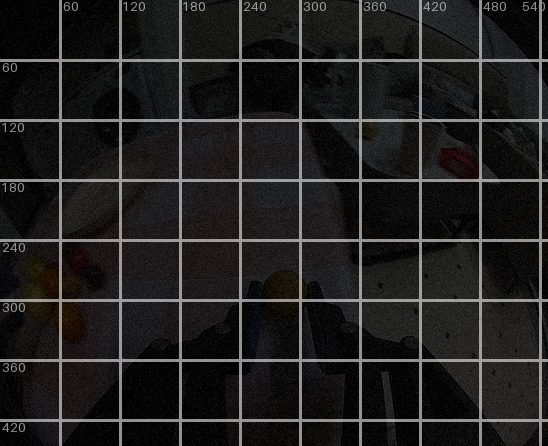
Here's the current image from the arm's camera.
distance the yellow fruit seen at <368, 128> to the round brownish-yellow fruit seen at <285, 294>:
521 mm
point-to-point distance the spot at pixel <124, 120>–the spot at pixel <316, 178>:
1775 mm
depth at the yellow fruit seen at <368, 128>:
458 mm
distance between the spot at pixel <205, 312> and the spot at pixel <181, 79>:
2019 mm
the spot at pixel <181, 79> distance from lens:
1284 mm
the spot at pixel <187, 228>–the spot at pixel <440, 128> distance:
454 mm
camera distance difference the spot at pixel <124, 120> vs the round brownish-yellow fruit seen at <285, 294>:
1002 mm
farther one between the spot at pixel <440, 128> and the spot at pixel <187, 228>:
the spot at pixel <440, 128>
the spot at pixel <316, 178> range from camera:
212 mm
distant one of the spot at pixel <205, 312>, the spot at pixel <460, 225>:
the spot at pixel <460, 225>
